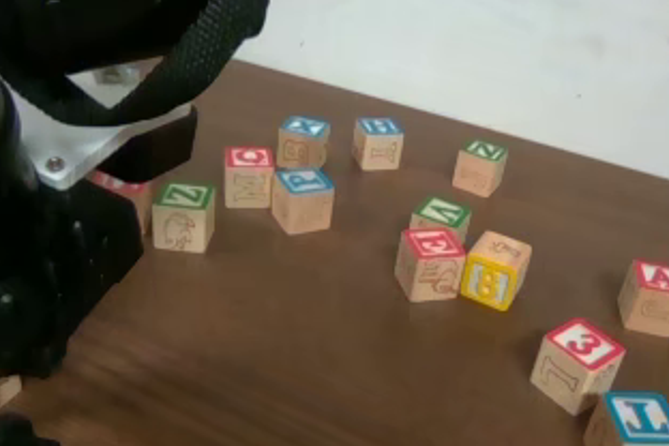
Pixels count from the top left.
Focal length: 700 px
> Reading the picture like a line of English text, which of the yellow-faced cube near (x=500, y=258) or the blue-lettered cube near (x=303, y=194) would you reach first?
the blue-lettered cube
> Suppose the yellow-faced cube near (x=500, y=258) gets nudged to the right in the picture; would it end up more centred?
no
